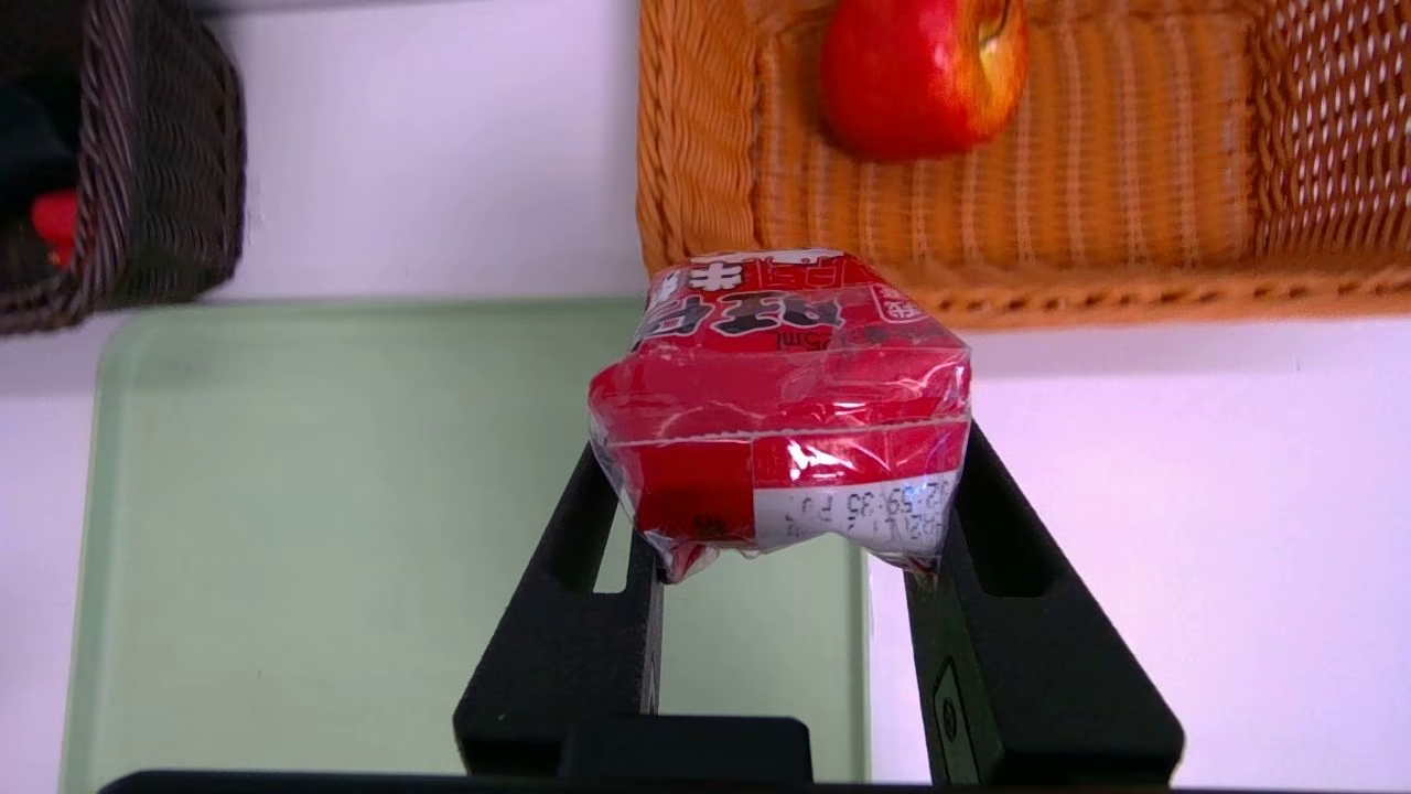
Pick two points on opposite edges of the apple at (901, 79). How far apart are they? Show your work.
Physical size: about 7.8 cm
Edge pixels: (820, 79), (1024, 79)
Size in the image = 1024 - 820 = 204 px
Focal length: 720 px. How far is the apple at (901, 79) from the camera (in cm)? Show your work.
Depth = focal length * physical size / size in the image = 720 * 7.8 / 204 = 27.5 cm
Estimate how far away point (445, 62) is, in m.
0.374
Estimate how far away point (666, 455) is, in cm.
7.7
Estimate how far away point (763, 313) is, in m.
0.098
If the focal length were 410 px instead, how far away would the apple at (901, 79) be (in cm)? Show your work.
Depth = focal length * physical size / size in the image = 410 * 7.8 / 204 = 15.7 cm
